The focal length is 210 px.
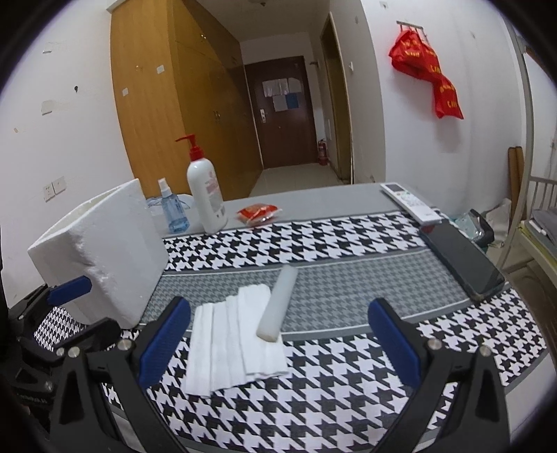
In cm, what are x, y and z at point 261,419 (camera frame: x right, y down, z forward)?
(-1.4, 15.1, 12.9)

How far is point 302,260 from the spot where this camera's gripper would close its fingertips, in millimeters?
177

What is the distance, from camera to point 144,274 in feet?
0.904

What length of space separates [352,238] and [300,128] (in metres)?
3.645

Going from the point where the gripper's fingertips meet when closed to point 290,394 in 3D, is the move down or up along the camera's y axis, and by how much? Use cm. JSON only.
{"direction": "down", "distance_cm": 9.9}

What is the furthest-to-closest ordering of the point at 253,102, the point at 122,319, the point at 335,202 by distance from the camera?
the point at 253,102
the point at 335,202
the point at 122,319

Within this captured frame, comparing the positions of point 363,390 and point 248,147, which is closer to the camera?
point 363,390

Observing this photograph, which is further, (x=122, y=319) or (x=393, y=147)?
(x=393, y=147)

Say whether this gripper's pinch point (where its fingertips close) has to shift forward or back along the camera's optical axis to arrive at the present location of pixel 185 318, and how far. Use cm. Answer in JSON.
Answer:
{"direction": "back", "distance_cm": 3.0}

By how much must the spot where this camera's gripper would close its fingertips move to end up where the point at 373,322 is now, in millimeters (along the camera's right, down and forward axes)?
(48, 8, -32)

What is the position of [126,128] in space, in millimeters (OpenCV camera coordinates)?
(-1193, -853, 1187)

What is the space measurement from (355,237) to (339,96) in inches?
101.25

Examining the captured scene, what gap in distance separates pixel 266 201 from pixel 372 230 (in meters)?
0.267

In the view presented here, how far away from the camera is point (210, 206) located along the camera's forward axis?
38.9 centimetres

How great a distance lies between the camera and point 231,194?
2.095 m

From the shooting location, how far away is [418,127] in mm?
985

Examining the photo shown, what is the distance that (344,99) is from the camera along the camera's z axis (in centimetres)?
213.2

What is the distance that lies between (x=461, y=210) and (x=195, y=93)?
7.595 feet

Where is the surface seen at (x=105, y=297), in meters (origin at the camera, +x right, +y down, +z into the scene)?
(-0.211, 0.073, 0.188)

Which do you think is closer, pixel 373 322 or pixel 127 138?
pixel 373 322

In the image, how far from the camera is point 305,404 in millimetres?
137

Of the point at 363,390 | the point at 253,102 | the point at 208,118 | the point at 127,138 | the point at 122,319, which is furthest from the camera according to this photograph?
the point at 253,102

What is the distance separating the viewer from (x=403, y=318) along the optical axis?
0.613 ft

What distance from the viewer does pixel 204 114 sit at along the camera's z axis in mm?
1519

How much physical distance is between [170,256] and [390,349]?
1.287ft

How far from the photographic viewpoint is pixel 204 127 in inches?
60.27

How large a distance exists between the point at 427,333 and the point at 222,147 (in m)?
2.123
